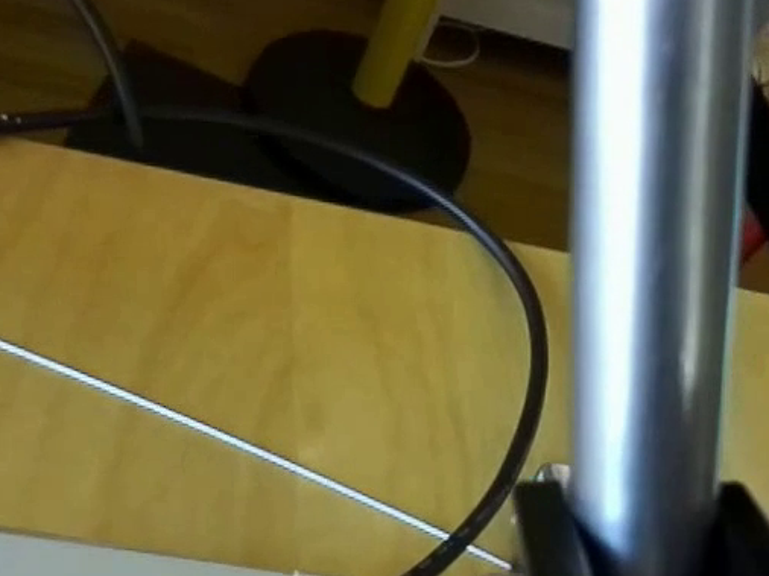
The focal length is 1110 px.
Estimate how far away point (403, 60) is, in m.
1.530
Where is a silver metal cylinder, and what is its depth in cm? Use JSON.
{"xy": [661, 78], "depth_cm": 12.7}
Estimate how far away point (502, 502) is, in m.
0.413
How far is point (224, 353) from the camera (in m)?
0.421
